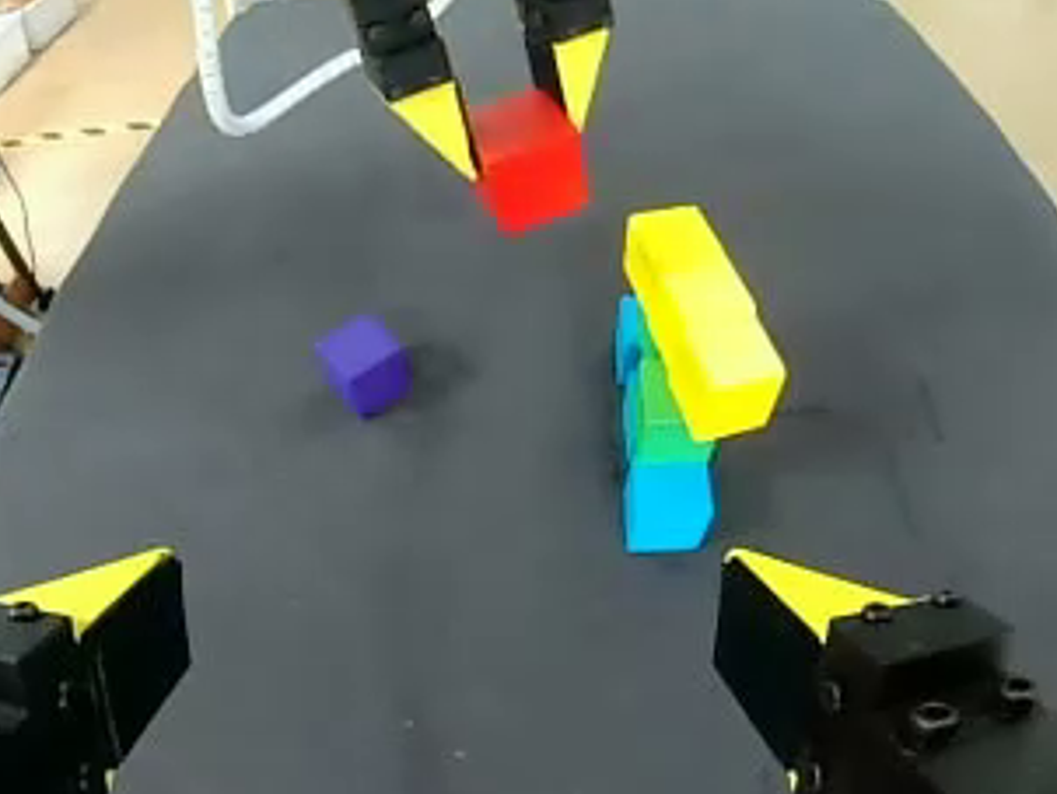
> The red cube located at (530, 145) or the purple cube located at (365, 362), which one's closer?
the red cube
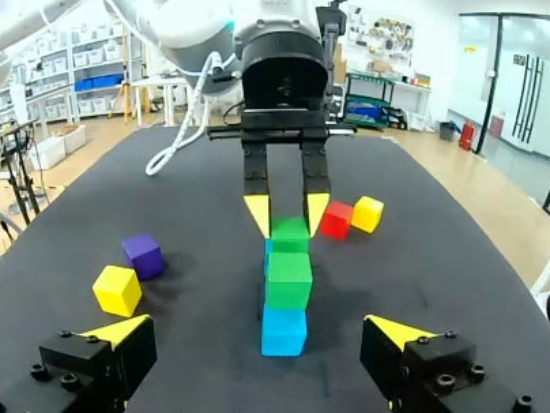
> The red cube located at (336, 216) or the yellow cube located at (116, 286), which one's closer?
the yellow cube
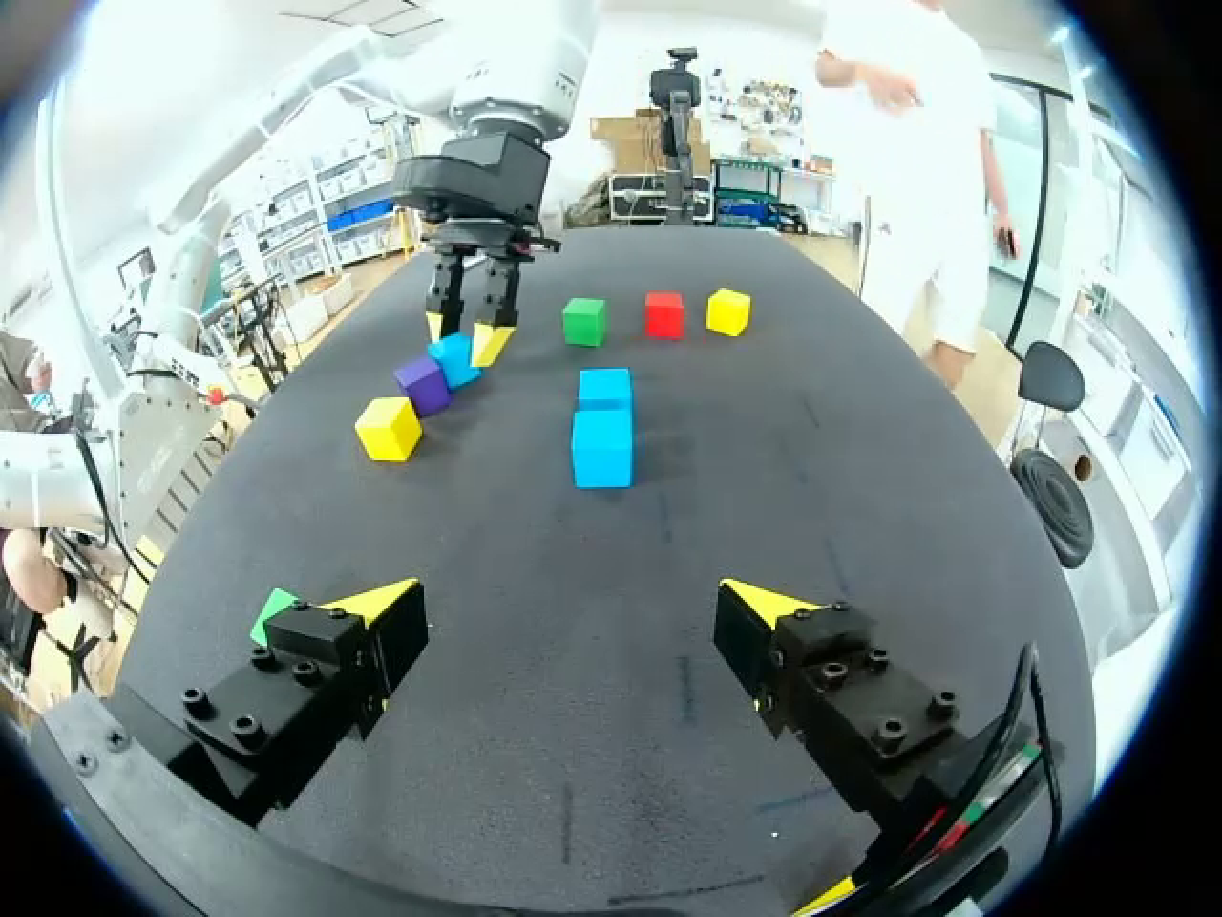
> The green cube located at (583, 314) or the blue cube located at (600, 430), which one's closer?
the blue cube
